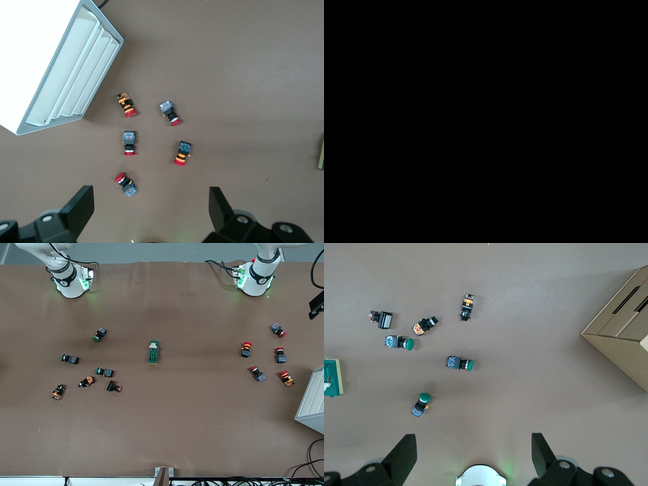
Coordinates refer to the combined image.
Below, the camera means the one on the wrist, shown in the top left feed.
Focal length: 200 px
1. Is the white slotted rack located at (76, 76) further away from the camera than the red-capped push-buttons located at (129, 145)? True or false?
false
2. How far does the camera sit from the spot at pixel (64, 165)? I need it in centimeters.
67.2 cm
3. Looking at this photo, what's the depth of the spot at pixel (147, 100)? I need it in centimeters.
63.0 cm
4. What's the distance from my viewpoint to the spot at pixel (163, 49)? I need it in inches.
23.9 in
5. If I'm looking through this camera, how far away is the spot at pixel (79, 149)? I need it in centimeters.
66.2 cm
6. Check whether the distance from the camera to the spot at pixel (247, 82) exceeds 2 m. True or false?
false
